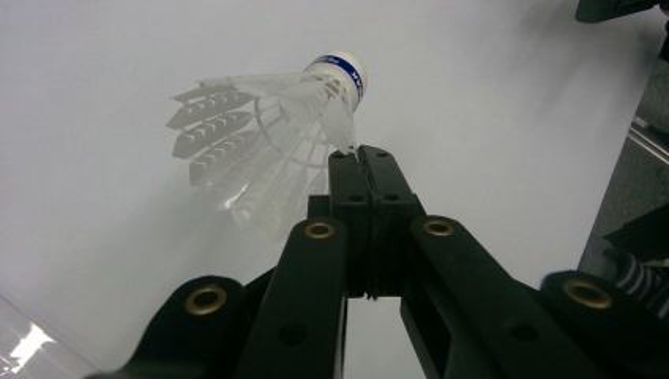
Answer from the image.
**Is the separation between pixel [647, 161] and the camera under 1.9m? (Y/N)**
Y

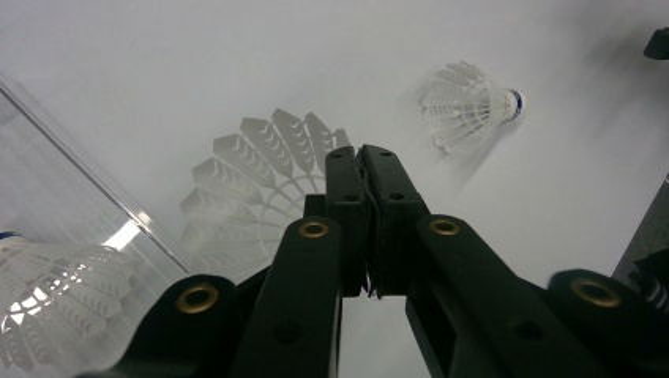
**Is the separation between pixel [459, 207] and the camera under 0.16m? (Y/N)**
N

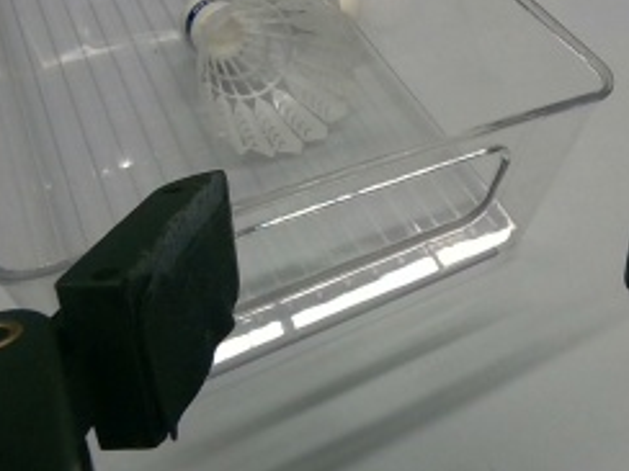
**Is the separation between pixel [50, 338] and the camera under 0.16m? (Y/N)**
Y

